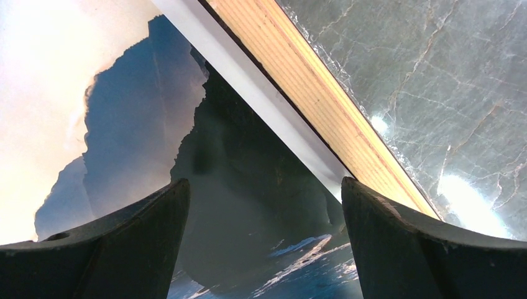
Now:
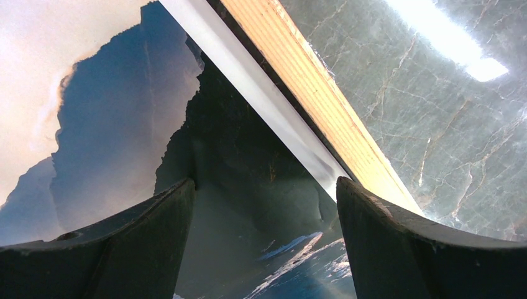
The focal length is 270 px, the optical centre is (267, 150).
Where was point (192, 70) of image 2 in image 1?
[198, 79]
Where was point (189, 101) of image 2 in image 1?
[196, 108]
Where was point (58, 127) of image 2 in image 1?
[86, 131]
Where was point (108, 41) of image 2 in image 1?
[122, 54]
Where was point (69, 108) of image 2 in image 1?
[94, 114]
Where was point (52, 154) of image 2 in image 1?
[83, 154]
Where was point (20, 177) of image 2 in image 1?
[60, 172]
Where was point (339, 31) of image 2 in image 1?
[345, 35]
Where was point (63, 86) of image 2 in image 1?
[87, 95]
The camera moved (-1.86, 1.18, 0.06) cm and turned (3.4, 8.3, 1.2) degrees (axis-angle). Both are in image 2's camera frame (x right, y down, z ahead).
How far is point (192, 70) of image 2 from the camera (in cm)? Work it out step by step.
Same point in image 1: (198, 79)
Lens distortion: small
Corrected for the turn = (198, 79) rotated by (-3.4, -8.3, -1.2) degrees = (154, 95)
Disparity in x = 154 - 192 = -38 px
Pixels from centre = 154 - 267 = -113 px
Depth = (focal length · move right - pixels from centre · move ahead) / disparity = (270 · (-1.86) - (-113) · 0.06) / (-38) = (-502.2 - (-6.78)) / (-38) = -495.42 / (-38) = 13.0 cm
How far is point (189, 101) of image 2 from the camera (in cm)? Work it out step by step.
Same point in image 1: (196, 108)
Lens distortion: small
Corrected for the turn = (196, 108) rotated by (-3.4, -8.3, -1.2) degrees = (152, 125)
Disparity in x = 152 - 189 = -37 px
Pixels from centre = 152 - 267 = -115 px
Depth = (focal length · move right - pixels from centre · move ahead) / disparity = (270 · (-1.86) - (-115) · 0.06) / (-37) = (-502.2 - (-6.9)) / (-37) = -495.3 / (-37) = 13.4 cm
